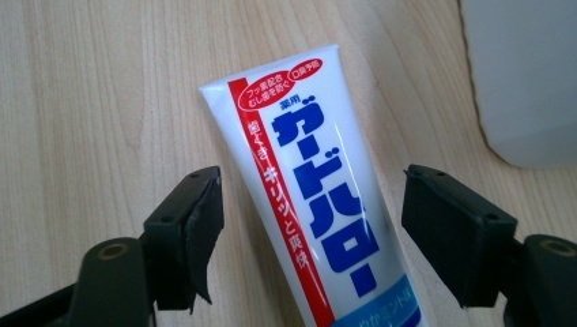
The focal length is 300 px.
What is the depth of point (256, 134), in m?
0.110
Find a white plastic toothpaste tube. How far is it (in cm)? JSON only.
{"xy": [281, 106], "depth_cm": 11.4}
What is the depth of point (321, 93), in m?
0.115
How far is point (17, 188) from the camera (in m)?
0.122
